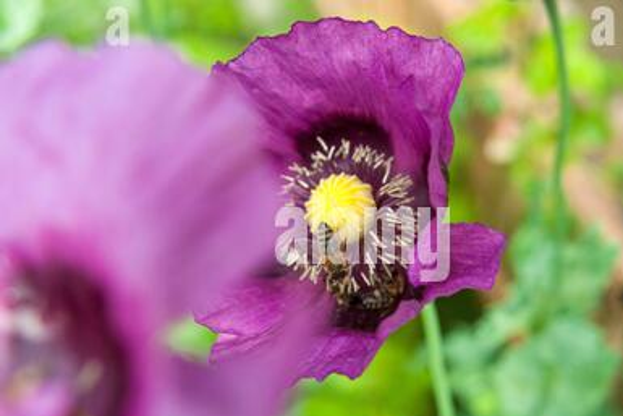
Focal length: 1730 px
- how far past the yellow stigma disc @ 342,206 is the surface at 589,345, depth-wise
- approximately 14.0 centimeters
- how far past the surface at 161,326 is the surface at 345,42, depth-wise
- approximately 9.6 centimeters
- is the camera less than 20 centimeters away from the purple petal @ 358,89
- nope
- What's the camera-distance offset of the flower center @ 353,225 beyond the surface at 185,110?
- approximately 12.6 centimeters
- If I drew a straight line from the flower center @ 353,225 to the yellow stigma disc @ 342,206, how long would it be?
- approximately 0.7 centimeters
